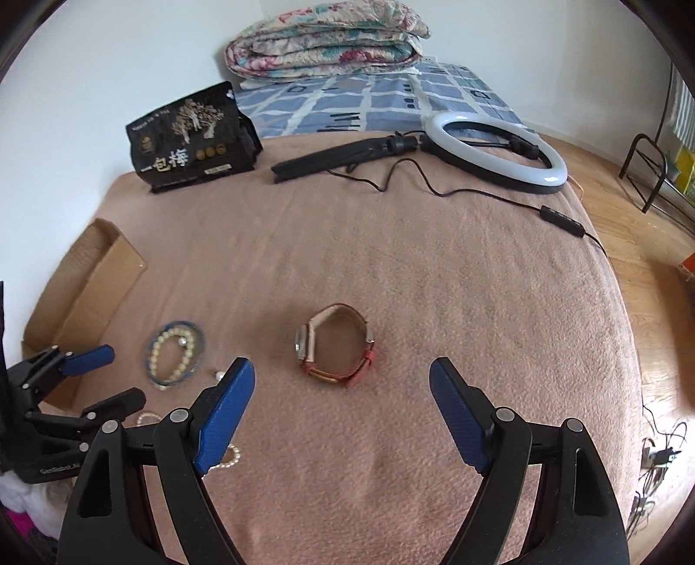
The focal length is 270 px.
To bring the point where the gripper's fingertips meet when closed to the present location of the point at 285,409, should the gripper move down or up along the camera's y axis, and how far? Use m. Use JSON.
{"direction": "down", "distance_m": 0.051}

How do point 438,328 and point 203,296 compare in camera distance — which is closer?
point 438,328

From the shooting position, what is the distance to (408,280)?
0.227m

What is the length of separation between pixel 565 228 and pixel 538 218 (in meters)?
0.041

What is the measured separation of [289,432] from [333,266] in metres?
0.148

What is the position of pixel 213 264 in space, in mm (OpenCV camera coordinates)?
(-142, -27, 267)

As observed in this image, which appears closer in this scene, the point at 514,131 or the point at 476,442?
the point at 476,442

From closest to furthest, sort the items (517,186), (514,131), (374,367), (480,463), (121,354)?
(480,463)
(374,367)
(121,354)
(517,186)
(514,131)

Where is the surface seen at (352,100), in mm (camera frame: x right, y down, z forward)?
(24, -472, 550)

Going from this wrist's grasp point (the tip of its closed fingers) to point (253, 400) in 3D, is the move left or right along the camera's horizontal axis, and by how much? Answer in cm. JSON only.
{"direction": "left", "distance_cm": 6.9}

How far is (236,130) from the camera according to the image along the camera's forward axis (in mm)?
312

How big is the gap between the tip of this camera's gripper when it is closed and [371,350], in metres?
0.055

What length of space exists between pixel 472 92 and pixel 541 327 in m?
0.797

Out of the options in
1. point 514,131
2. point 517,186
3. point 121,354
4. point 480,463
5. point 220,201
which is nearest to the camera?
point 480,463

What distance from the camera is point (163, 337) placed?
0.725 ft

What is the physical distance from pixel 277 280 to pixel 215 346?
0.084 m

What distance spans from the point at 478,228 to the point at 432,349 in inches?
5.76

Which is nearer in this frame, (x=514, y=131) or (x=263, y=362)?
(x=263, y=362)

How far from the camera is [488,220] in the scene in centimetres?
25.7

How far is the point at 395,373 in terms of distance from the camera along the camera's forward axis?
18.4cm

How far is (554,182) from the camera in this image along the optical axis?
261mm

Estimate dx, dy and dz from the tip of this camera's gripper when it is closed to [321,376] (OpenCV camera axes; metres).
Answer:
(-0.016, 0.026, 0.053)

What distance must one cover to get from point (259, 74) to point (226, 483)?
1.139 m

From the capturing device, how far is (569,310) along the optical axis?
0.184 meters

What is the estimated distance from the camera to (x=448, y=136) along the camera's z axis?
309mm

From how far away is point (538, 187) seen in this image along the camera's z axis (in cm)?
26.9

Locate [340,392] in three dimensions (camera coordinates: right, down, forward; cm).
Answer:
(-0.2, 7.4, 18.1)
